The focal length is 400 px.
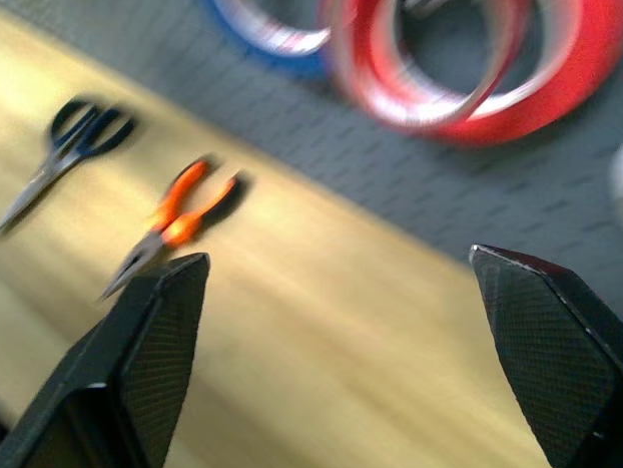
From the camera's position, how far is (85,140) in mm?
400

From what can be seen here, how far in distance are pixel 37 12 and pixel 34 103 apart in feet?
0.42

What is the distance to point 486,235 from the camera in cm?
30.1

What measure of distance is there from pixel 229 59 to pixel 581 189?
0.873 ft

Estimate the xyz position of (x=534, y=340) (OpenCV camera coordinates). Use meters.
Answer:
(0.043, 0.021, 0.077)

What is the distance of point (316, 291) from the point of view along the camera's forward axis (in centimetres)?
32.9

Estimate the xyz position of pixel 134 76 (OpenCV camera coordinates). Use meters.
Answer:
(-0.197, -0.176, 0.433)

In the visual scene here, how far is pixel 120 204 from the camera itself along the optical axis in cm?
36.8

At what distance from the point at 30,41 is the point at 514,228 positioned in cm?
60.3

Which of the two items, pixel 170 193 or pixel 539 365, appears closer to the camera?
pixel 539 365

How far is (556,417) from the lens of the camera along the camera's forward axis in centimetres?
7.1

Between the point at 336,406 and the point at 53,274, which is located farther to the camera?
the point at 53,274

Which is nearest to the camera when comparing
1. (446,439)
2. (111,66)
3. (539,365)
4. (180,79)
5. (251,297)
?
(539,365)

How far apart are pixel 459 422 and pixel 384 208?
17.4cm

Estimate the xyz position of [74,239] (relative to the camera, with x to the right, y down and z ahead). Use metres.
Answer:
(-0.214, 0.004, 0.350)

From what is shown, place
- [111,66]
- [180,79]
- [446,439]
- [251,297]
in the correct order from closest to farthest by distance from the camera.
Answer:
[446,439]
[251,297]
[180,79]
[111,66]

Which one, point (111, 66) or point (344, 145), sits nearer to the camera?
point (344, 145)

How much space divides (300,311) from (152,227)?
148mm

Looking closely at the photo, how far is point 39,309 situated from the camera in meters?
0.32

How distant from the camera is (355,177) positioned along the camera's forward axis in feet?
1.11

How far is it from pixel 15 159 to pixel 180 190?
0.625 ft

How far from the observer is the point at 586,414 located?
64 mm

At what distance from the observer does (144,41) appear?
1.212 feet
